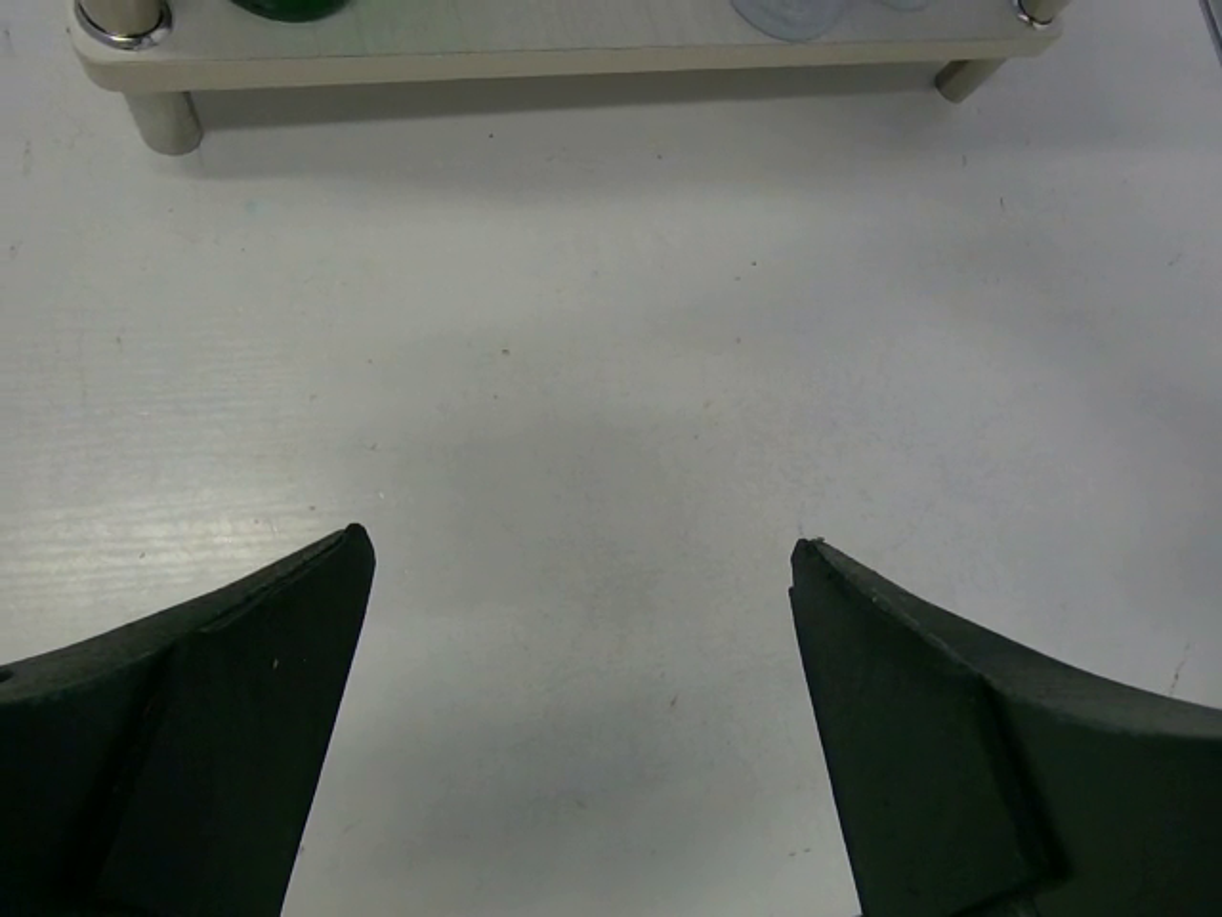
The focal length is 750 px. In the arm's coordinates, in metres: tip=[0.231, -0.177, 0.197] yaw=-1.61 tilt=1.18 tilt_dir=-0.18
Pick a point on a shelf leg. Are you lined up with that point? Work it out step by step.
Shelf leg: pixel (167, 119)
Where the gripper would land if lowered vertically: (452, 615)
Offset right in the image: about -0.135 m
Offset up in the image: about 0.194 m
Image right, in the arm's axes = (cos(yaw), sin(yaw)) = (cos(-1.61), sin(-1.61)) = (-0.039, -0.999)
Image up, in the arm's axes = (-sin(yaw), cos(yaw)) = (0.999, -0.039)
Move = offset right * image right + offset up * image up = -0.135 * (-0.039, -0.999) + 0.194 * (0.999, -0.039) = (0.199, 0.127) m
New position = tip + move = (0.231, -0.177) + (0.199, 0.127) = (0.430, -0.050) m
Length of the move = sqrt(0.199^2 + 0.127^2) = 0.236 m
Lined up (within 0.02 m)? 0.236 >= 0.02, so no
